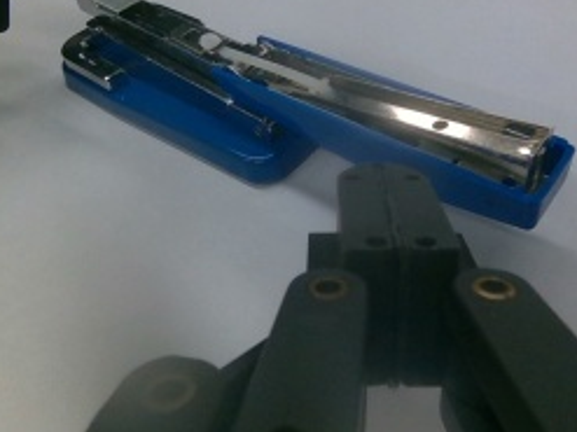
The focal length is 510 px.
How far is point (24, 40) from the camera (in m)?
0.27
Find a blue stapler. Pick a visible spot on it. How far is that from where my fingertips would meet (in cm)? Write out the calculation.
Where the fingertips would meet: pixel (373, 204), depth ≈ 11.2 cm
Blue stapler: pixel (255, 101), depth ≈ 16.8 cm
Forward = object depth − fingertip depth = 16.8 − 11.2 = 5.6 cm
Right of the fingertips ≈ -3.4 cm
Down from the fingertips ≈ -3.1 cm
Distance = √(forward² + right² + down²) = √(5.6² + (-3.4)² + (-3.1)²) = 7.2 cm
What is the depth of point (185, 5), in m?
0.28
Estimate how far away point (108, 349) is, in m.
0.14
